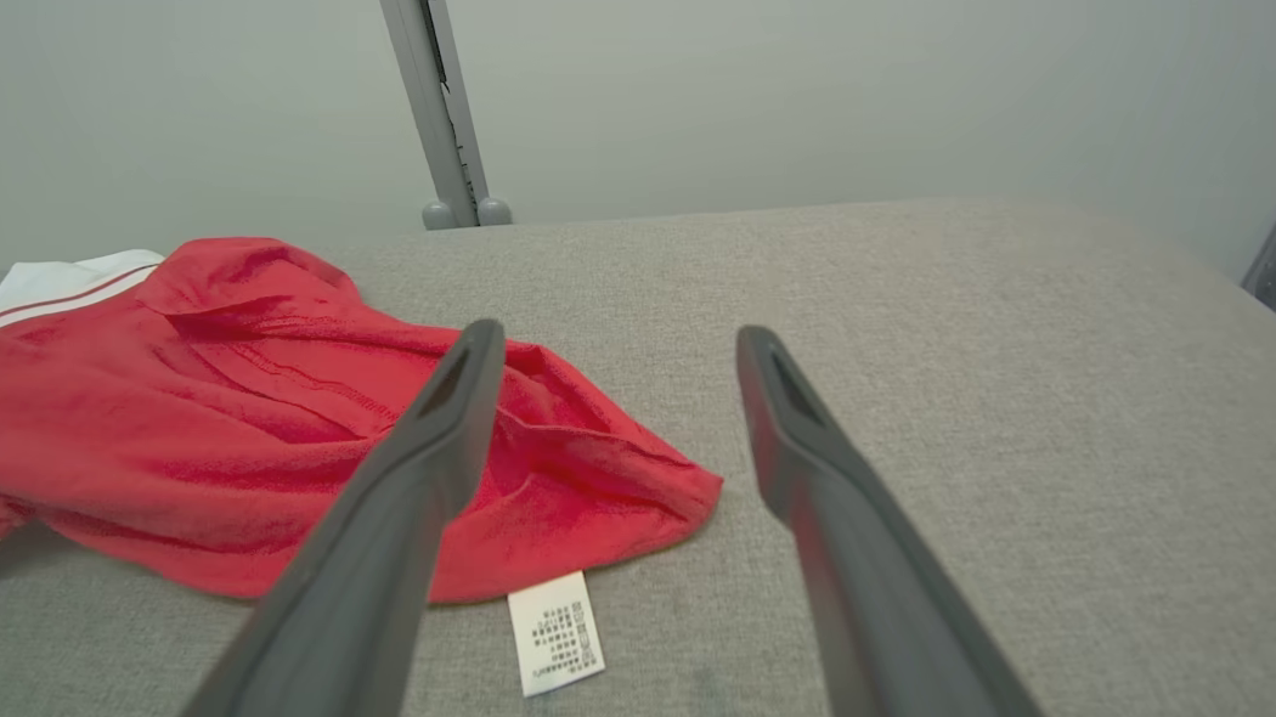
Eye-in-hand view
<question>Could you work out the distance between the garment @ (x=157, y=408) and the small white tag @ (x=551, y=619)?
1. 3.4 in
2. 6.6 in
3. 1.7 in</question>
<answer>2</answer>
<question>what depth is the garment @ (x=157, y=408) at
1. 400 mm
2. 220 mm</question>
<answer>2</answer>
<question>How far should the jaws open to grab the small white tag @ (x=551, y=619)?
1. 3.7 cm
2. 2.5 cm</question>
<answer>2</answer>
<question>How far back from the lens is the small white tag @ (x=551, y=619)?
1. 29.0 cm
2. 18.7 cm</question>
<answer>2</answer>
